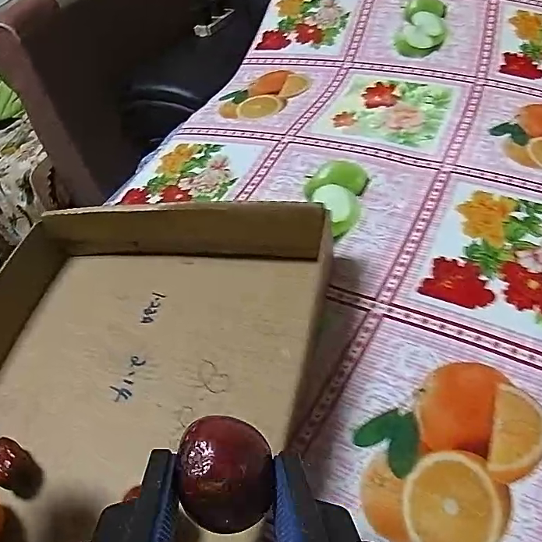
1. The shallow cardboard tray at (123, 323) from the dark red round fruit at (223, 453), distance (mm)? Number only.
181
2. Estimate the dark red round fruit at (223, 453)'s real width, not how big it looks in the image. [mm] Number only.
22
